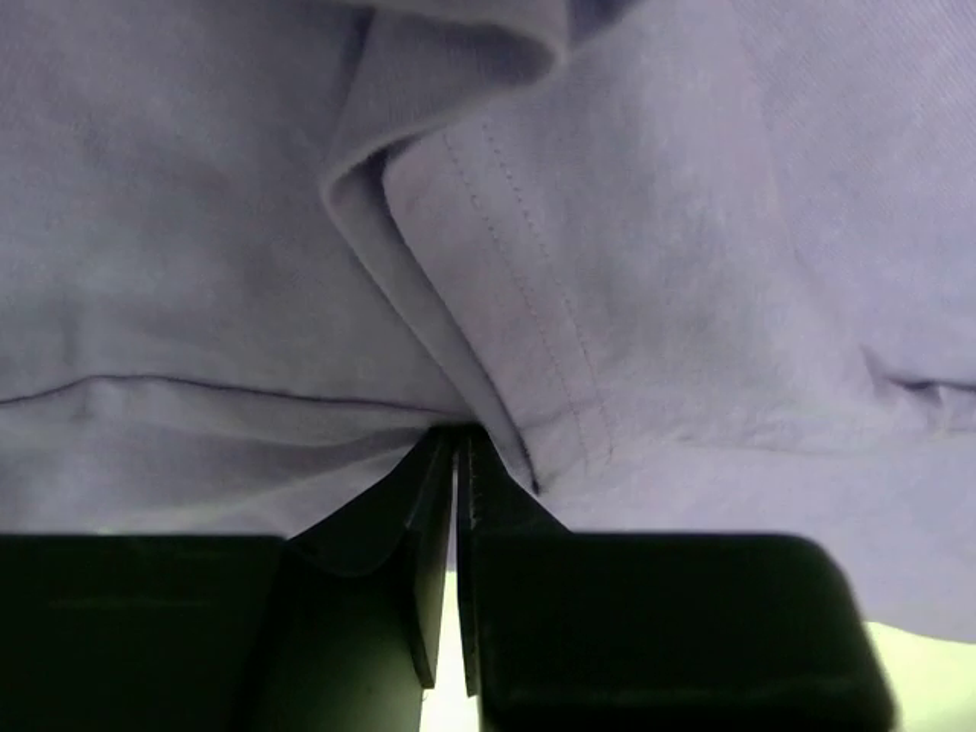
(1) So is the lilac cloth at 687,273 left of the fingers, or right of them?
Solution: Right
